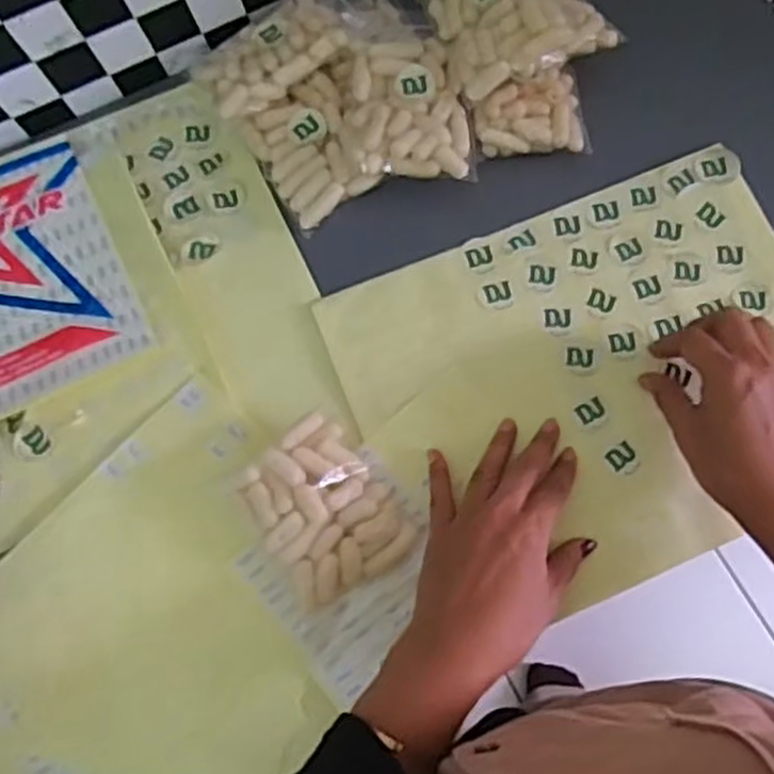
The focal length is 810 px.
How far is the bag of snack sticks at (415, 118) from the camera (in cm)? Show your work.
Opposite edges: (417, 40), (417, 178)
Physical size ≈ 10.0 cm
Apparent size = 178 − 40 = 138 px
Distance from the camera = focal length × physical size / apparent size = 810 × 10.0 / 138 = 58.7 cm
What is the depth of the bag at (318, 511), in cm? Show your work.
Opposite edges: (272, 444), (374, 579)
Physical size ≈ 10.5 cm
Apparent size = √((374 − 272)² + (579 − 444)²) = 169 px
Distance from the camera = focal length × physical size / apparent size = 810 × 10.5 / 169 = 50.3 cm
